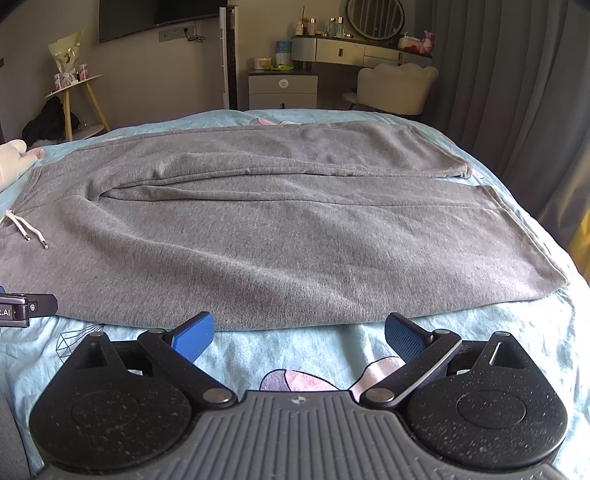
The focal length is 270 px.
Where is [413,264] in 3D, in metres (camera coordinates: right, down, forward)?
(0.110, 0.013, 0.252)

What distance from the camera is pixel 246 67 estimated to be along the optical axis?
4.788ft

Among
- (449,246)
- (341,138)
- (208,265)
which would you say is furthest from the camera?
(341,138)

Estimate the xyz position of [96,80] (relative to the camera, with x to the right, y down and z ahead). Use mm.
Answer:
(-1498, -1252, 1317)

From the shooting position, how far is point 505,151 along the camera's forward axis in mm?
907

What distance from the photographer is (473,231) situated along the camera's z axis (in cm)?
30.2

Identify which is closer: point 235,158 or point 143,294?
point 143,294

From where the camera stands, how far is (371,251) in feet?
0.861

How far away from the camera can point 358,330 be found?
0.209 m

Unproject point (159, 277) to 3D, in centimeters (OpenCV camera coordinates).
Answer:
(-13.0, 2.4, 23.1)

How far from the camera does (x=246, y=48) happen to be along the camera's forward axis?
140.9 centimetres

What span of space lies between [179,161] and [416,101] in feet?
4.502

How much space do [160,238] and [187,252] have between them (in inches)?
2.12

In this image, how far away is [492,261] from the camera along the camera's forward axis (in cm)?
27.0

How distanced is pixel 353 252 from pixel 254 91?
1.417 meters

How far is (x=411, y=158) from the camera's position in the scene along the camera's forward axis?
0.424m

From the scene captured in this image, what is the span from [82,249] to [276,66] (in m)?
1.624

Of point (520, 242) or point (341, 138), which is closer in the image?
point (520, 242)

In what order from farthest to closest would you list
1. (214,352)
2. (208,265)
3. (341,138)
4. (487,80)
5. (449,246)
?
1. (487,80)
2. (341,138)
3. (449,246)
4. (208,265)
5. (214,352)

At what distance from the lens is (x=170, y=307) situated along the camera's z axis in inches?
8.24

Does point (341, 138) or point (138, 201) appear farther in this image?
point (341, 138)

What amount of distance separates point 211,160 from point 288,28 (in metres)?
1.657

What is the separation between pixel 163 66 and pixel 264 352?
80.96 inches
